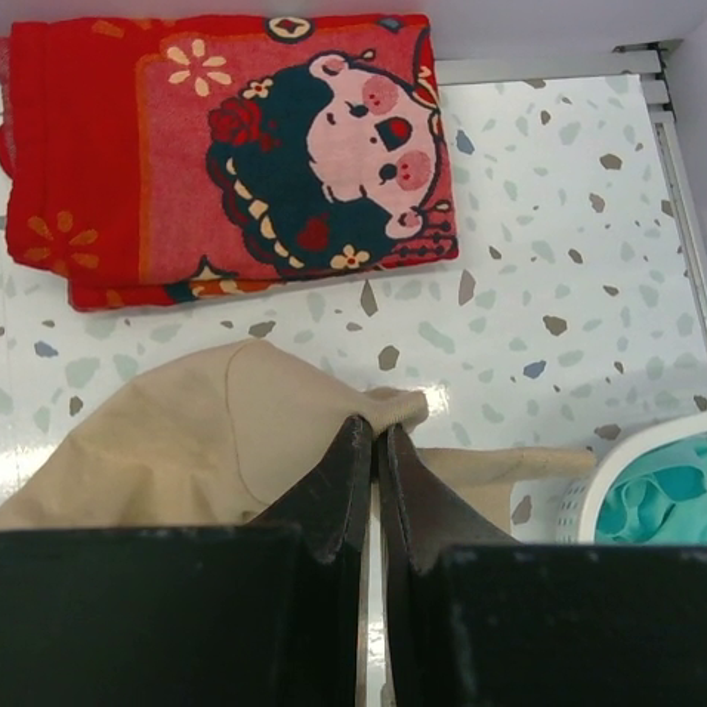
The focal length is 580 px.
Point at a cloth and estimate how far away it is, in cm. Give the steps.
Position in the image: (193, 159)
Opposite edges: (10, 175), (438, 117)
Size in pixels = sqrt((438 - 10)**2 + (175 - 117)**2) = 432 px
Actual size ~ 26.9 cm
Distance = focal length * actual size / size in pixels = 580 * 26.9 / 432 = 36.1 cm
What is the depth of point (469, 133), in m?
0.456
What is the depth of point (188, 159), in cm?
36.5
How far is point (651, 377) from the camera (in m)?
0.447
